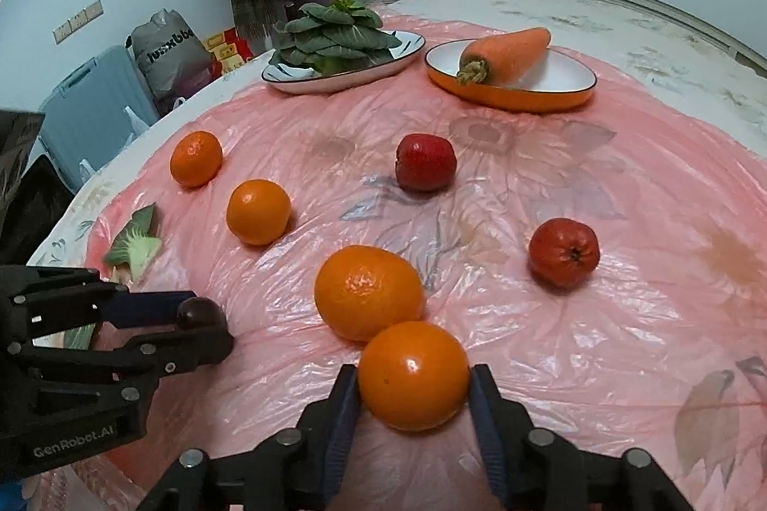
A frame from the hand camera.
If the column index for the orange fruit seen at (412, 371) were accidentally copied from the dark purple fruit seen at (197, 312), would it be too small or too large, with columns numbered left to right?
too small

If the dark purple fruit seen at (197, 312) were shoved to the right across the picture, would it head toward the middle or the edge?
the middle

